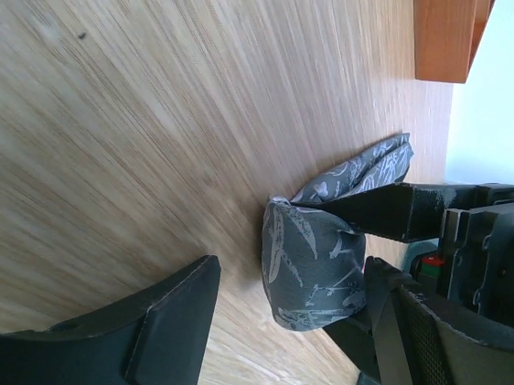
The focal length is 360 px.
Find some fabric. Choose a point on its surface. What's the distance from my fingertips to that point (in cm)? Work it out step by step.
Where the fingertips would meet: at (287, 262), depth ~ 14.9 cm
Fabric: at (314, 253), depth ~ 14.7 cm
Ahead = object depth - fingertip depth = 14.7 - 14.9 = -0.2 cm
Right of the fingertips ~ 1.1 cm
Down from the fingertips ~ -0.4 cm
Straight-line distance = sqrt(ahead**2 + right**2 + down**2) = sqrt((-0.2)**2 + 1.1**2 + (-0.4)**2) = 1.2 cm
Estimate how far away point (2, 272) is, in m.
0.083
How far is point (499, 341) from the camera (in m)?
0.066
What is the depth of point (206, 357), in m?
0.166
